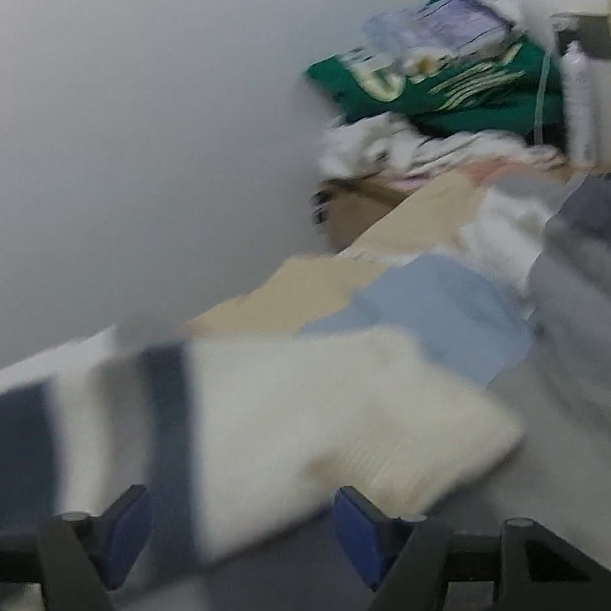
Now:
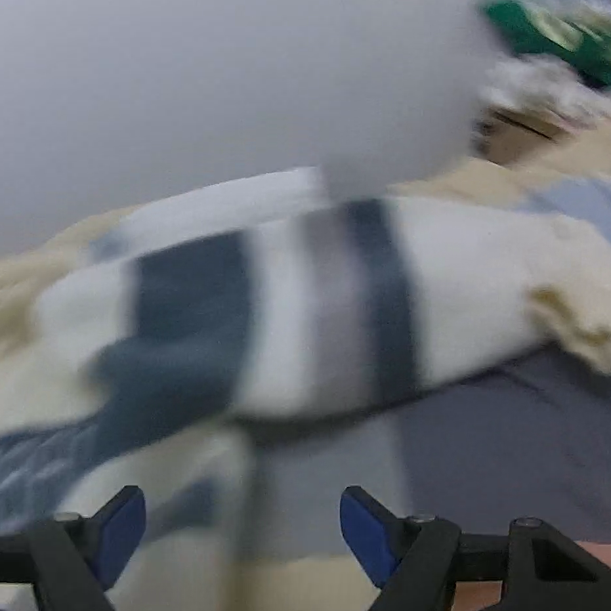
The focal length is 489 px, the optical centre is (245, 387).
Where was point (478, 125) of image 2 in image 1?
[314, 197]
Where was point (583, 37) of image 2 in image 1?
[406, 83]
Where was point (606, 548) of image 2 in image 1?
out of view
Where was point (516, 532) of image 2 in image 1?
on the gripper
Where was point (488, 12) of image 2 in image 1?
[308, 74]
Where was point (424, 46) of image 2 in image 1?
[246, 123]
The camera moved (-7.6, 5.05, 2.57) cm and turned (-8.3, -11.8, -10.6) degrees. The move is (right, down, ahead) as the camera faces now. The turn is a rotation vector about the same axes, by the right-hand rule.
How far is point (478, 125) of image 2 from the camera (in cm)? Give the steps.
Same point in image 1: (314, 197)
Lens distortion: too large to triangulate
Depth ~ 91.2 cm
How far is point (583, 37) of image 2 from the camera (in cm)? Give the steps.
Same point in image 1: (406, 83)
Lens distortion: too large to triangulate
Depth ~ 54.0 cm
